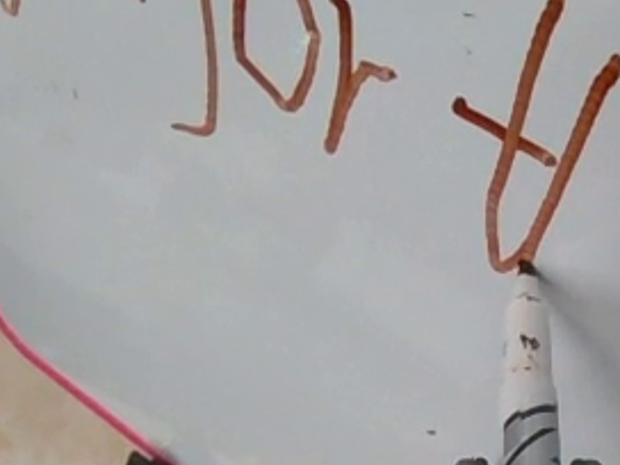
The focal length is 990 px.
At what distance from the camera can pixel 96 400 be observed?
38.3 centimetres

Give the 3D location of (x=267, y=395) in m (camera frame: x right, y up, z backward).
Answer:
(-0.011, -0.047, -0.290)

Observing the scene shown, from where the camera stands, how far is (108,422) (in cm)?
42.2

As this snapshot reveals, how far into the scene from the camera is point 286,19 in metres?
0.204

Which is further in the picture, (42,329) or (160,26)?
(42,329)

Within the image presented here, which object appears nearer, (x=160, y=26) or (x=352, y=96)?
(x=352, y=96)

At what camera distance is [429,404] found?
233 millimetres

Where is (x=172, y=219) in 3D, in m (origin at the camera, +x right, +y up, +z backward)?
(-0.034, 0.002, -0.277)

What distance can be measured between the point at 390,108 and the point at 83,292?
175 mm

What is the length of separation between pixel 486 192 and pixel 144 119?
0.345 ft

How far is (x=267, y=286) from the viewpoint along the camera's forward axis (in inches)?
10.20

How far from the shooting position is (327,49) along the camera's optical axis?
20.0 cm

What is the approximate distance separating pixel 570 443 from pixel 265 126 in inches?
3.73

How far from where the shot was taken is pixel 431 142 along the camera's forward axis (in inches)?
7.47

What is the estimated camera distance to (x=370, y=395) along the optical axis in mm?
251

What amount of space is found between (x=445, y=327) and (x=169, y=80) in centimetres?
8.6

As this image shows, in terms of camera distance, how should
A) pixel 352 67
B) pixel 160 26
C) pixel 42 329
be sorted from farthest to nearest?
pixel 42 329, pixel 160 26, pixel 352 67

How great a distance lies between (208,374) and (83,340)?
68 millimetres

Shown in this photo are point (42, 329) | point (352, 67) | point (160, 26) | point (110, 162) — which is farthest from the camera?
point (42, 329)

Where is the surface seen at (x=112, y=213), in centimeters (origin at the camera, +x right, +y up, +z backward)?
(-5.2, 0.4, -29.8)

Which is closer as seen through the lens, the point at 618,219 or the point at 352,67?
the point at 618,219

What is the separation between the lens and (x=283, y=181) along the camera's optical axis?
232 mm

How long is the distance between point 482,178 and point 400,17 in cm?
3.2
